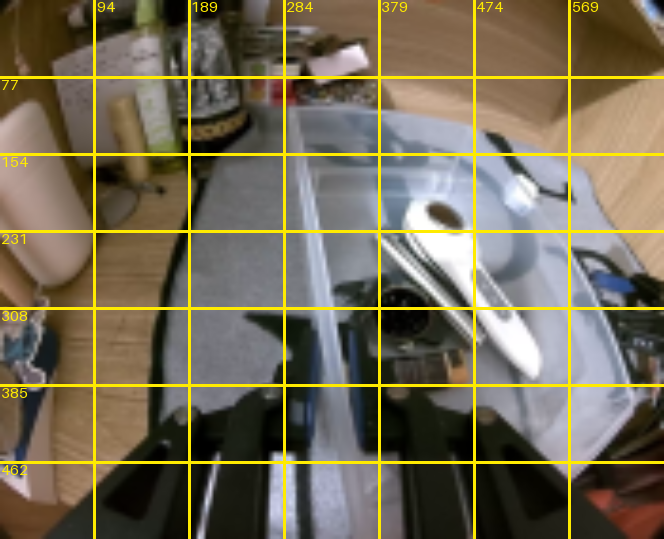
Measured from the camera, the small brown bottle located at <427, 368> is 143 millimeters away.
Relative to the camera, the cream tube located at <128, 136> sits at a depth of 207 millimeters.
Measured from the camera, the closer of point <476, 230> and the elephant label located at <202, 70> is the elephant label located at <202, 70>.
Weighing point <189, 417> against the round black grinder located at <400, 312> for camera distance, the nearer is point <189, 417>.
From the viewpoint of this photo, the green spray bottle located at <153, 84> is 180 millimeters away.
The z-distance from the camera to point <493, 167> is 190 millimeters.
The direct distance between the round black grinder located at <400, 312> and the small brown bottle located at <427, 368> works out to 36 millimeters.
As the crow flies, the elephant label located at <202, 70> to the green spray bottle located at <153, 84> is 67 millimeters.
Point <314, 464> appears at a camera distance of 119 millimeters.
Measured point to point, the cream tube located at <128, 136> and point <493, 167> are 339 millimeters apart.
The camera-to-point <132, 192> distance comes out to 241 millimeters.
